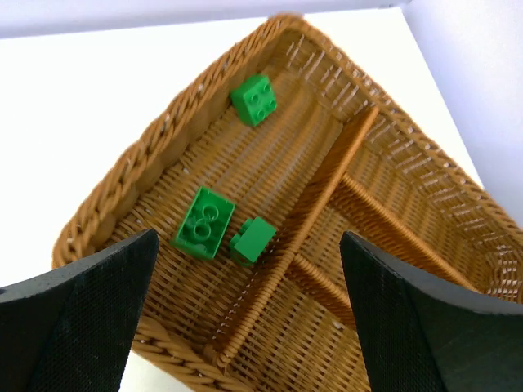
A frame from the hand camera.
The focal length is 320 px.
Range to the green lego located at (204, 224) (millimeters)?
238mm.
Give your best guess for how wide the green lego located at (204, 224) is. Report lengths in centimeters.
3.3cm.
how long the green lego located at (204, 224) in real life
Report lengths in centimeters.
5.1cm.
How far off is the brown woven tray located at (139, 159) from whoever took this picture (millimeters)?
200mm.
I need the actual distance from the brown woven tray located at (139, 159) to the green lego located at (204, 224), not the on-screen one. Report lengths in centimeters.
6.7cm.
